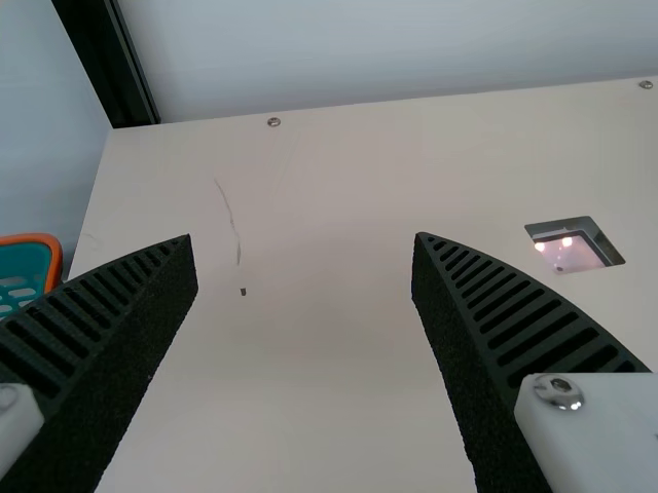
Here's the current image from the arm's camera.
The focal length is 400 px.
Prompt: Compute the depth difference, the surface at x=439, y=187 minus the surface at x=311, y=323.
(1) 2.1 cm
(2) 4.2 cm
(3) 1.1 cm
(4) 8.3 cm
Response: 4

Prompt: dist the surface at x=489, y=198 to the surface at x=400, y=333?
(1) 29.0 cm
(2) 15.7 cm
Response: 2

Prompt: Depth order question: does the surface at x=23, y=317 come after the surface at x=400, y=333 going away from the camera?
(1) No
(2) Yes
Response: 1

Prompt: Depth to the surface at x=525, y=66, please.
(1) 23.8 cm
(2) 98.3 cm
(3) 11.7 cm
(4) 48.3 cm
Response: 4

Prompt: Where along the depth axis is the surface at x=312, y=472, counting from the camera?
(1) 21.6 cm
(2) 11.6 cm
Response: 1

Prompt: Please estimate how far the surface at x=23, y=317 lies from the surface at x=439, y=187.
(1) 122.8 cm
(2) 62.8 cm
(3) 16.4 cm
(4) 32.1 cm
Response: 4

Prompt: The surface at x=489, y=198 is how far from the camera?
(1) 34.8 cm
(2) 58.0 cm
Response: 1

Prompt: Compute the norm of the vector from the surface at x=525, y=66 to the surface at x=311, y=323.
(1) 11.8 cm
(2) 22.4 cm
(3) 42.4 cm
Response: 3

